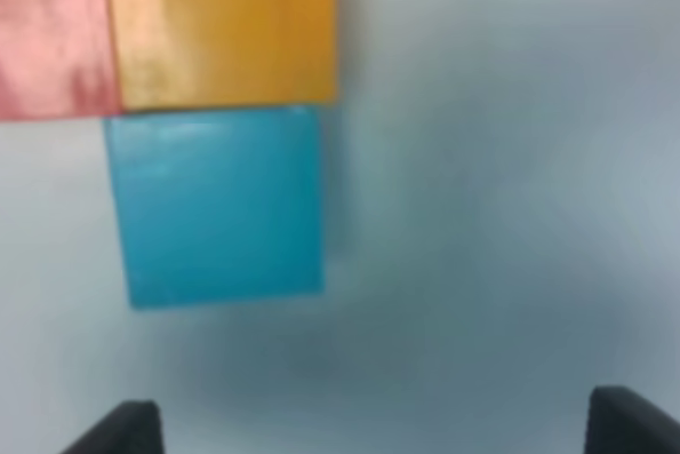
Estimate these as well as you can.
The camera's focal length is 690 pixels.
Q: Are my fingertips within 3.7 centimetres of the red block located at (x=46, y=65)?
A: No
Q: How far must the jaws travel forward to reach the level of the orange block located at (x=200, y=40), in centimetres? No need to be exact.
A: 4 centimetres or so.
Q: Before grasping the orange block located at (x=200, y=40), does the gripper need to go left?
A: Yes
